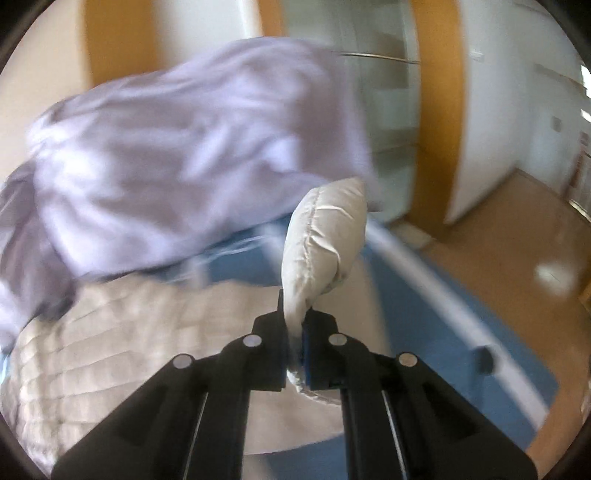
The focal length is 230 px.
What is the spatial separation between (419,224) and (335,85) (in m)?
1.308

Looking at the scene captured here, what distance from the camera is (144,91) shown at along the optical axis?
0.212m

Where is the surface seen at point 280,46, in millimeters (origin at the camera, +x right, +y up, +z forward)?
(-24, 299, 255)

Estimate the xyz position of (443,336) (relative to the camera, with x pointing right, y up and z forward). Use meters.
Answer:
(0.161, -0.105, 0.194)

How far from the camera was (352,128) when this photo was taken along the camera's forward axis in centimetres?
36.4

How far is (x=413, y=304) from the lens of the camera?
23.4cm

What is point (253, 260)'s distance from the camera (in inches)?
12.62

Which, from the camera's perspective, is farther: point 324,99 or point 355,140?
point 355,140

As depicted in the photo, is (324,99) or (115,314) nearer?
(115,314)

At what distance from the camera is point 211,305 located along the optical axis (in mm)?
229

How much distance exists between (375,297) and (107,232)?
1.186 ft

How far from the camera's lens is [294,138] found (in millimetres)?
290

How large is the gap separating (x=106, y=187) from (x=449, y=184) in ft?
4.567

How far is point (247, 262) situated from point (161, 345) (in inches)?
6.48

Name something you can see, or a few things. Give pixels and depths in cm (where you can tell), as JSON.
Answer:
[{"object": "striped blue sheet", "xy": [461, 314], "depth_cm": 20.8}, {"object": "wooden floor", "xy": [517, 236]}, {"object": "lavender pillow", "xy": [184, 159], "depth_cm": 26.7}]

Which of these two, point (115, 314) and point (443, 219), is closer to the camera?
point (115, 314)

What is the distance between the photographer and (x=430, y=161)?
1068 millimetres

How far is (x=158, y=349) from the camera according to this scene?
0.196 meters
